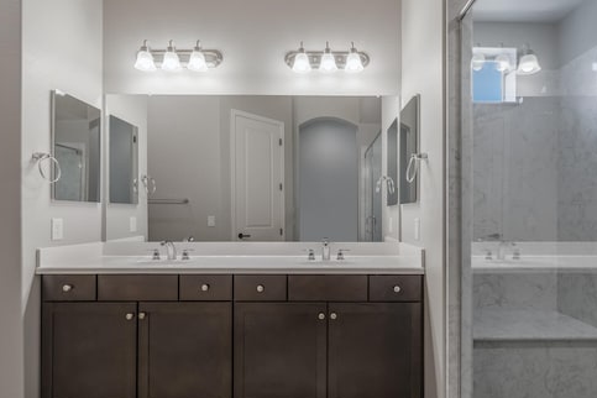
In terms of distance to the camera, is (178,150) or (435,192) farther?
(178,150)

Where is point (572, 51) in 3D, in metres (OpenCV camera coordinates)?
(1.43, -0.77, 2.34)

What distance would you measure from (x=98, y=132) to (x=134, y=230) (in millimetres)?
669

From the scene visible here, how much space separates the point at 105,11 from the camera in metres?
3.12

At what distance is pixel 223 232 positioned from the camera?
3.07 metres

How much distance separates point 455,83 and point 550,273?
46.3 inches

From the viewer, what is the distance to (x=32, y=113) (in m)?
2.44

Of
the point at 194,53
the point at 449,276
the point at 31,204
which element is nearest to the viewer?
the point at 449,276

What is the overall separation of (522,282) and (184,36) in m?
2.59

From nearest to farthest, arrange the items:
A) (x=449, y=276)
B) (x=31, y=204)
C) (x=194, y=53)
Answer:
(x=449, y=276) → (x=31, y=204) → (x=194, y=53)

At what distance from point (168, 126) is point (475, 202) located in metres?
2.04

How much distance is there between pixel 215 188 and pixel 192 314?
93cm

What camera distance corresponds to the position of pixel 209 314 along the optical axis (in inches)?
96.8

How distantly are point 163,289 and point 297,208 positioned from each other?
1012mm

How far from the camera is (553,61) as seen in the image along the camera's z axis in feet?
8.06

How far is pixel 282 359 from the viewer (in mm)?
2423

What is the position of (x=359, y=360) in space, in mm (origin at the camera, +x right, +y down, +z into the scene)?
(324, 861, 2398)

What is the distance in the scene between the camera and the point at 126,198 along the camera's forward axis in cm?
310

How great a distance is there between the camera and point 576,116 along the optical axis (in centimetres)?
232

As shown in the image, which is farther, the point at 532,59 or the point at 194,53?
the point at 194,53

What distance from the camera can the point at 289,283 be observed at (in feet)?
8.04

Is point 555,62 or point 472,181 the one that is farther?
point 555,62

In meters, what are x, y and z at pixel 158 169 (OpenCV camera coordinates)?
(-0.92, -0.19, 3.12)
